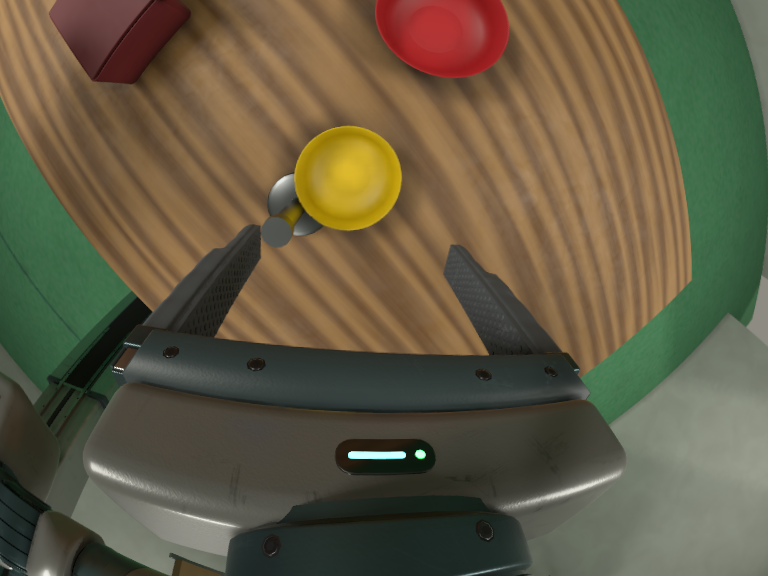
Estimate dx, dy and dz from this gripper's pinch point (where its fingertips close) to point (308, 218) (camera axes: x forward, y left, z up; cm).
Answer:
(19.6, 8.2, 6.8)

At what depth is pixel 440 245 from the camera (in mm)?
444

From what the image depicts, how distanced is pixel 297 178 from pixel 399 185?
0.402 ft

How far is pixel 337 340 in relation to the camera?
51.1cm

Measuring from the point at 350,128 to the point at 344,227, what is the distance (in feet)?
0.400

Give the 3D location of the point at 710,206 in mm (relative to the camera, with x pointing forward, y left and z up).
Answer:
(1304, -2413, 602)

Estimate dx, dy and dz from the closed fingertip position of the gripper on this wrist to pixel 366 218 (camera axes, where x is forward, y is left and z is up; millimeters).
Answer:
(180, 3, 62)

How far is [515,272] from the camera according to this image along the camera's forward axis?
0.475 m

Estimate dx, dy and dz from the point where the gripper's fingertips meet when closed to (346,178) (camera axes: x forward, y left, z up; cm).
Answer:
(17.7, 2.9, 11.6)

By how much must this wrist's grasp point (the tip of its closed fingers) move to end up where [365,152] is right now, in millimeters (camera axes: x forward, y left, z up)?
(160, 4, 146)

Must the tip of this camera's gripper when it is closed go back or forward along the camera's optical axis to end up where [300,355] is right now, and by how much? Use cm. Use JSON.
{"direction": "back", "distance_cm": 13.1}

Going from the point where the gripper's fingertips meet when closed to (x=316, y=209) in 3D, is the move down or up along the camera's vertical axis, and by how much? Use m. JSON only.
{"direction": "up", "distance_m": 0.073}

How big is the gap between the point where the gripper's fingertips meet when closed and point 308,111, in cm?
25.4

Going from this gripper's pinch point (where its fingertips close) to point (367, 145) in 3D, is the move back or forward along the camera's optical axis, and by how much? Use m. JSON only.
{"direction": "forward", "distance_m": 0.152}

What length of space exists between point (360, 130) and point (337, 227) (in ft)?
0.400

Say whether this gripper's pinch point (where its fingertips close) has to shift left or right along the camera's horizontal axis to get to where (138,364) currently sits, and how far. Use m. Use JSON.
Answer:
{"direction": "left", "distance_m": 0.042}

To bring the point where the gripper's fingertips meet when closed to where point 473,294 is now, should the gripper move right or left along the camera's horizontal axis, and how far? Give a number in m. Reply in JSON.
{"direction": "right", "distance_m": 0.069}

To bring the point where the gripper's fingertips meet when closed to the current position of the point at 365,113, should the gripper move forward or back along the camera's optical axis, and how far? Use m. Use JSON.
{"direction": "forward", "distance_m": 0.145}

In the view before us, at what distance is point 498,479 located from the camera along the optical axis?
0.049 metres

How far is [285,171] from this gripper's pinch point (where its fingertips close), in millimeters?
242
